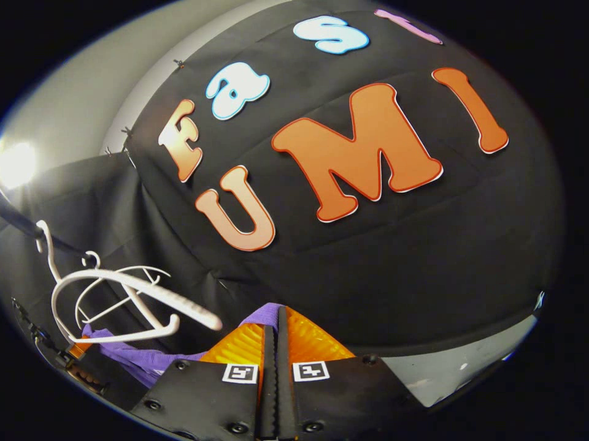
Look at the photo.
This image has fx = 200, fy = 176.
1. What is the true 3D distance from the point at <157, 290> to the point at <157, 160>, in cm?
roughly 97.8 cm
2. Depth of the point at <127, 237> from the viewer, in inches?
roughly 27.5 in
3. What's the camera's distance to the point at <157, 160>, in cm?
roughly 77.2 cm
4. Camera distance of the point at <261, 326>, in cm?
roughly 10.6 cm
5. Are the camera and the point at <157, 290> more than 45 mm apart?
yes
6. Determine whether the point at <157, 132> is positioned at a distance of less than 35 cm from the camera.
no
